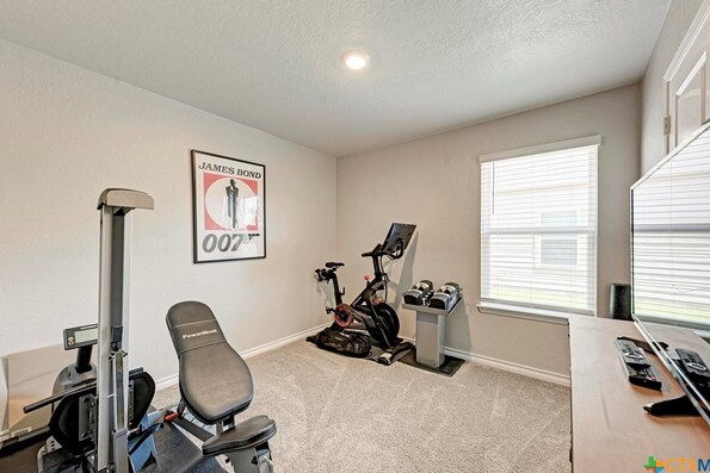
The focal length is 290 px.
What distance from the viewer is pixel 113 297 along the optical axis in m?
1.36

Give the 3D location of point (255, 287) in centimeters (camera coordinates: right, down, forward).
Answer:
(-117, 61, 346)

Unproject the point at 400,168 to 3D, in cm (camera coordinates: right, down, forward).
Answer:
(61, -90, 381)

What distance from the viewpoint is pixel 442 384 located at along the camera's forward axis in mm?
2681

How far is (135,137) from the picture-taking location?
2.53 metres

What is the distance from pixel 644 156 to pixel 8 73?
4.50 metres

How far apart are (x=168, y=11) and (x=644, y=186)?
2.71 m

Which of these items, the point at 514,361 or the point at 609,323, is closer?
the point at 609,323

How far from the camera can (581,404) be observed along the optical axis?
977 mm

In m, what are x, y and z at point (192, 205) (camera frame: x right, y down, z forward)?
(-1.59, -0.30, 2.90)

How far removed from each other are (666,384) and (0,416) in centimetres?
365

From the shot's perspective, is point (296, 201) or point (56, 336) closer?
point (56, 336)

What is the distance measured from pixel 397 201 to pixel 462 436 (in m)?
2.61

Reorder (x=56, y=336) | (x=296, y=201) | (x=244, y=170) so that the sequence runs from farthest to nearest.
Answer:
(x=296, y=201) > (x=244, y=170) > (x=56, y=336)

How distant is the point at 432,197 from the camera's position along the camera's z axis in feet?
11.5

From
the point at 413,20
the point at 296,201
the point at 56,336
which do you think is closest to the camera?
the point at 413,20

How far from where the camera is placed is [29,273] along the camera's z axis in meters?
2.06

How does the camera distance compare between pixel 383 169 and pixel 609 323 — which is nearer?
pixel 609 323

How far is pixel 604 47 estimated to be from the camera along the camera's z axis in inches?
73.7

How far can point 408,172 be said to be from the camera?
3723 millimetres

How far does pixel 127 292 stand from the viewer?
140cm

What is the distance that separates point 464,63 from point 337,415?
2.82 m

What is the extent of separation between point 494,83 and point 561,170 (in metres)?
1.07
